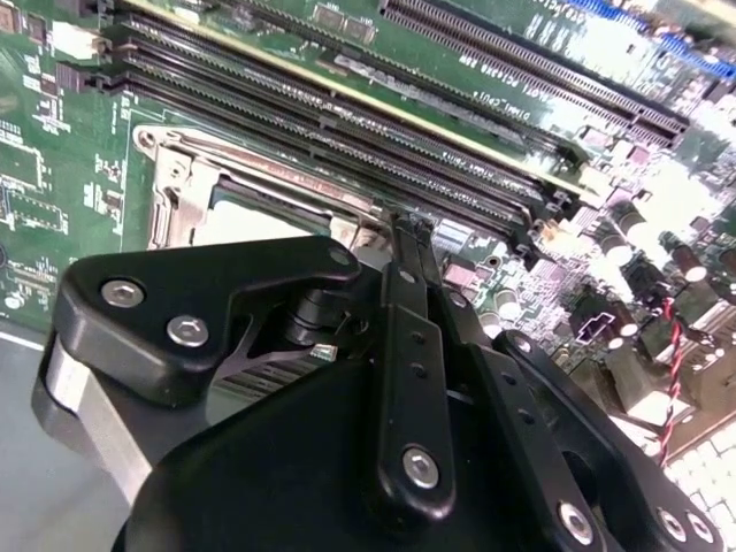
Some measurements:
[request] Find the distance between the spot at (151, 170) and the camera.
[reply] 16 cm
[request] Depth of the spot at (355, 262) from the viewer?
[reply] 12 cm
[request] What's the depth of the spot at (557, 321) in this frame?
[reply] 18 cm
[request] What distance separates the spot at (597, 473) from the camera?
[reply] 9 cm
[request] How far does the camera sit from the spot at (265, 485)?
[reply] 6 cm
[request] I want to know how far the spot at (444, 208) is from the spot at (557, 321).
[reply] 7 cm
